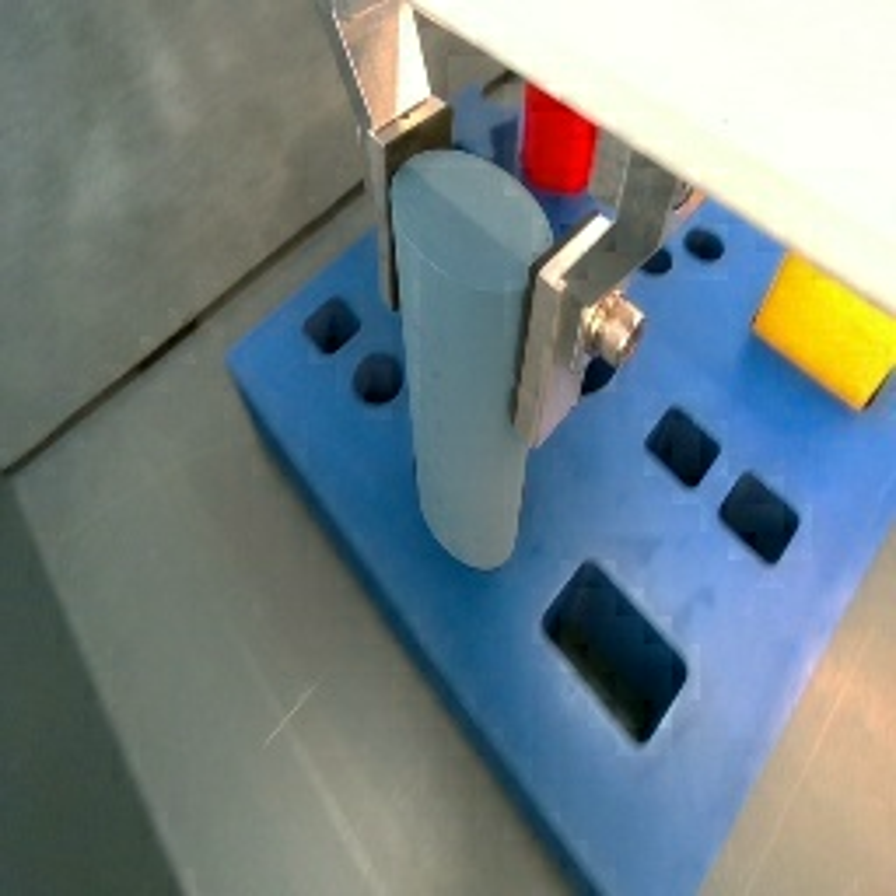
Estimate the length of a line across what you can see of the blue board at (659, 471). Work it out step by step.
True size ~ 17.5 cm
Edge pixels: (413, 647), (795, 375)
Apparent size = sqrt((795 - 413)**2 + (647 - 375)**2) = 469 px
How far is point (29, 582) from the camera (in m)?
0.251
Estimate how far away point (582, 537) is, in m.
0.198
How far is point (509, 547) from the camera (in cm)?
19.2
